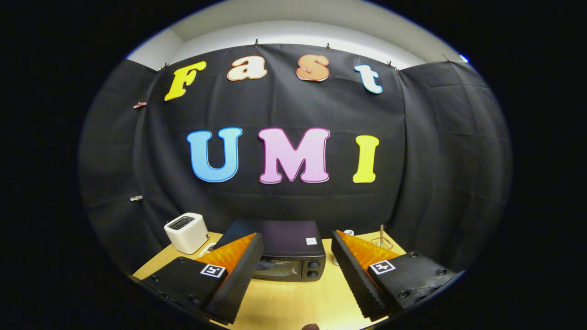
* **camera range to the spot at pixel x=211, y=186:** 76 centimeters.
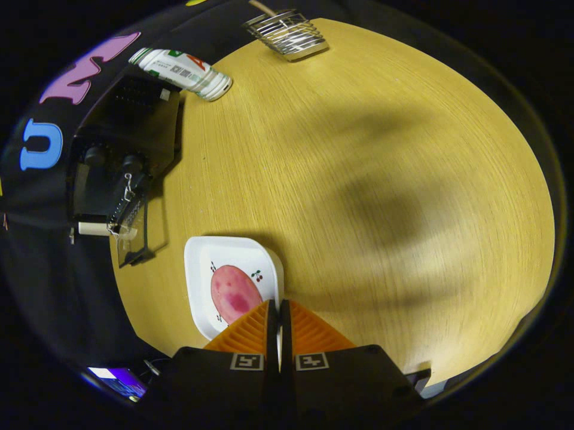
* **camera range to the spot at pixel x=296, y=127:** 18 centimeters.
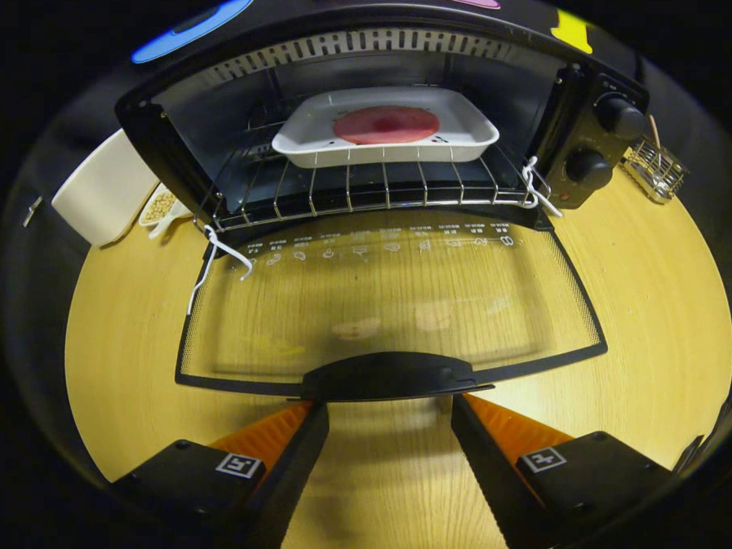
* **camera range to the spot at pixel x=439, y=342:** 17 centimeters.
